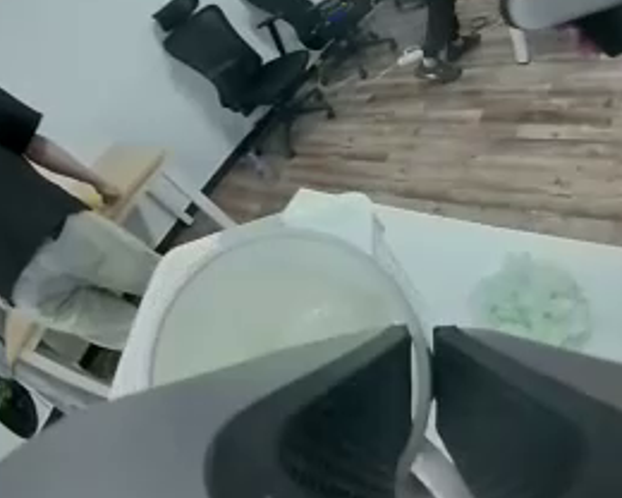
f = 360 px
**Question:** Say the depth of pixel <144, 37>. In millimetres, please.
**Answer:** approximately 2069 millimetres

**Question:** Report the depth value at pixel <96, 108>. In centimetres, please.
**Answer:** approximately 204.7 centimetres

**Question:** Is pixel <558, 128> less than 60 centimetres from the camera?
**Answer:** no

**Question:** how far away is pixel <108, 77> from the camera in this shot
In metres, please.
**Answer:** approximately 2.029 metres

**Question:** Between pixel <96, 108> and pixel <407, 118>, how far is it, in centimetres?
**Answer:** approximately 188.7 centimetres

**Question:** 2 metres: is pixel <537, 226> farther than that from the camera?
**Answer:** no

